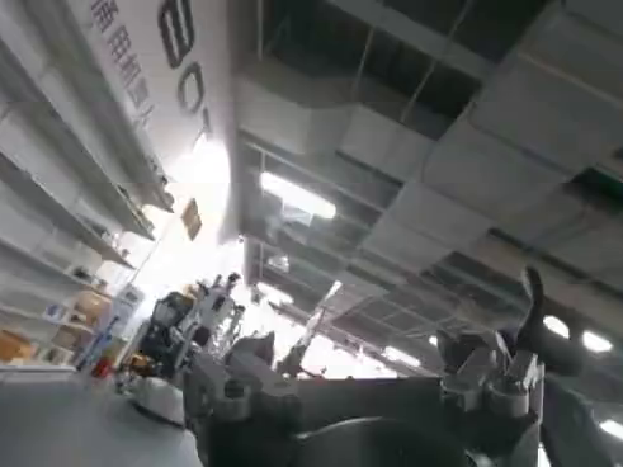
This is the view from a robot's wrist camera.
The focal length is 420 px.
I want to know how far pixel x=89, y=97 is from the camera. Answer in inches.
Approx. 106.8 inches
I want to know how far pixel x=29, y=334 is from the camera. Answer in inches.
Approx. 137.1 inches
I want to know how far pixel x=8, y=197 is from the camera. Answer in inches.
Approx. 100.4 inches
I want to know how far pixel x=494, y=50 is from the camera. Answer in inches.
Approx. 143.0 inches
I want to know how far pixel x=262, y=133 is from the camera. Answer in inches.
Approx. 245.3 inches
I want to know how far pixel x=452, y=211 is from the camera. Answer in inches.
Approx. 193.9 inches
